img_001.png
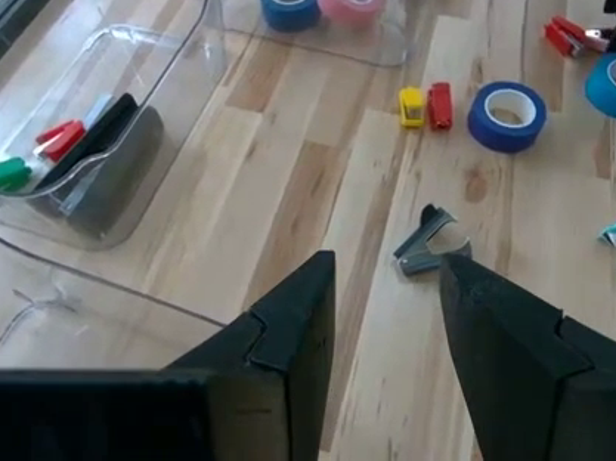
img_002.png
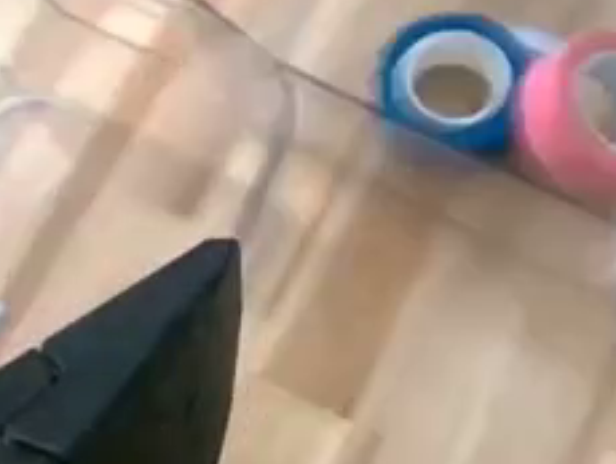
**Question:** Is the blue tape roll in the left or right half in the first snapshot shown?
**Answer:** right

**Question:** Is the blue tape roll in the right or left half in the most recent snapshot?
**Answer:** right

